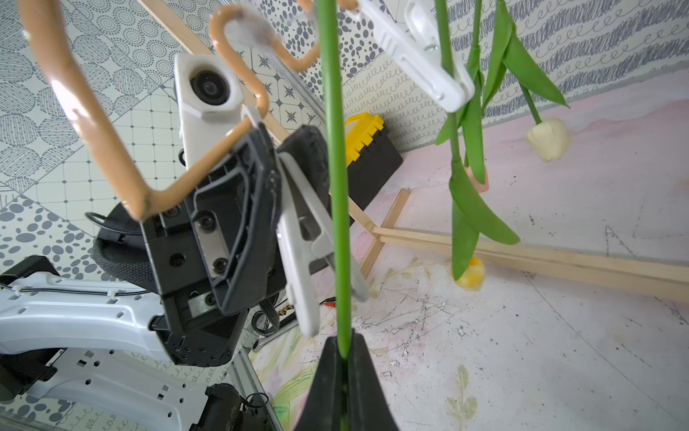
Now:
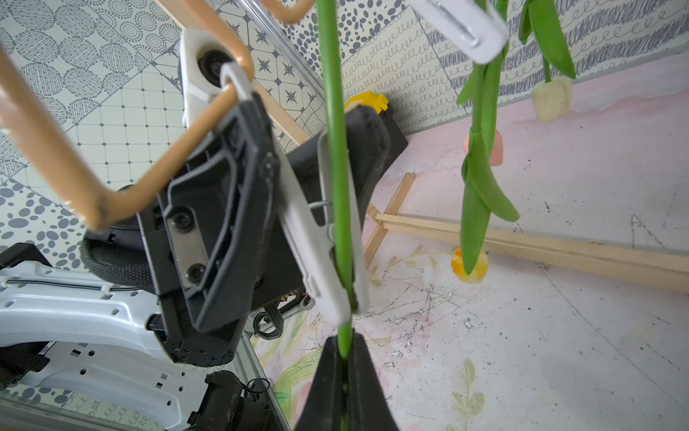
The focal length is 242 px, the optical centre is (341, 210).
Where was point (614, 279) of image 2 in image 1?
[592, 285]
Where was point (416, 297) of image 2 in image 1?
[412, 307]
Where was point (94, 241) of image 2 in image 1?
moved
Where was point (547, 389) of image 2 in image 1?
[534, 391]
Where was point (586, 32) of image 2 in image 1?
[560, 62]
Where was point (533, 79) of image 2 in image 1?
[517, 103]
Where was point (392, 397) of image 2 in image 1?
[390, 405]
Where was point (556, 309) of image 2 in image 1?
[541, 314]
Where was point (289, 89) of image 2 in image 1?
[289, 110]
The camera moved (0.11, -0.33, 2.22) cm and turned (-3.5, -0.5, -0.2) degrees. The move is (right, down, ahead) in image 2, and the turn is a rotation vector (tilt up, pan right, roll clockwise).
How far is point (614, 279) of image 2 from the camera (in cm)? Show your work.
In image 1: (592, 285)
Lens distortion: small
Without the rotation = (592, 285) rotated by (3.5, 0.5, 0.2) degrees = (592, 271)
Shift in x = 592 - 614 = -22 px
Pixels from centre = 592 - 341 = 251 px
Depth = (focal length * move right - pixels from centre * move ahead) / shift = (242 * 0.11 - 251 * 2.22) / (-22) = (26.62 - 557.22) / (-22) = -530.6 / (-22) = 24.1 cm
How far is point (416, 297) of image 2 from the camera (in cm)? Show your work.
In image 1: (412, 307)
Lens distortion: small
Without the rotation = (412, 307) rotated by (3.5, 0.5, 0.2) degrees = (412, 291)
Shift in y = 291 - 297 = -6 px, too small to triangulate
Depth by eye ~ 39.1 cm
